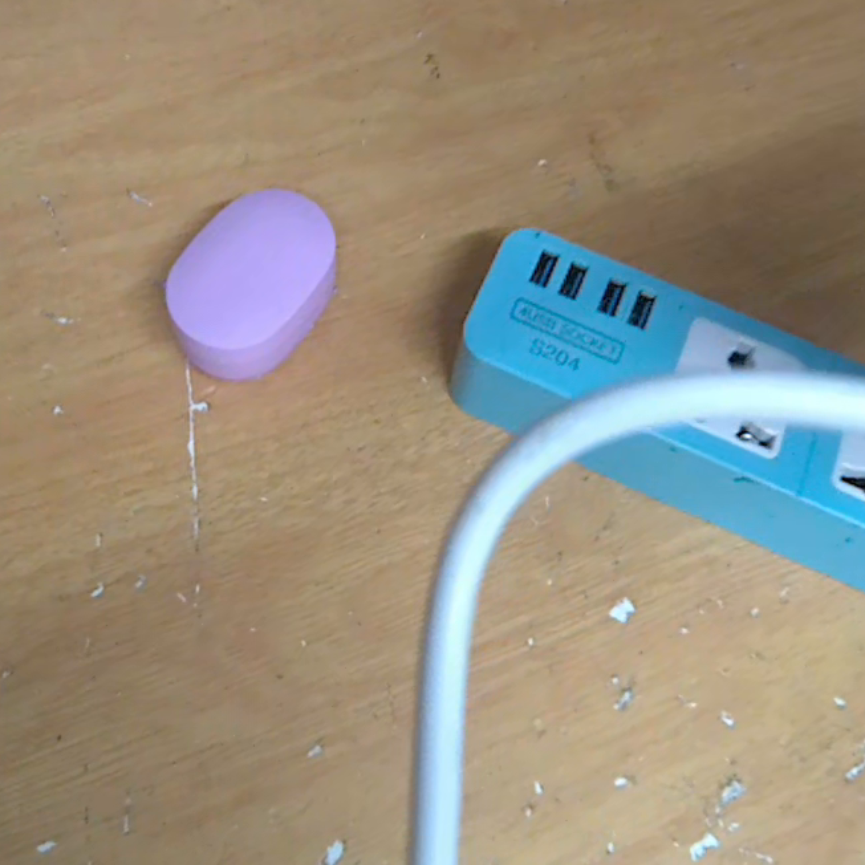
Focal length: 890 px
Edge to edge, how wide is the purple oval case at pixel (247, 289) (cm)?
roughly 6.1 centimetres
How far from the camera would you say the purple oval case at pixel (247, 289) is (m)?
roughly 0.267 metres
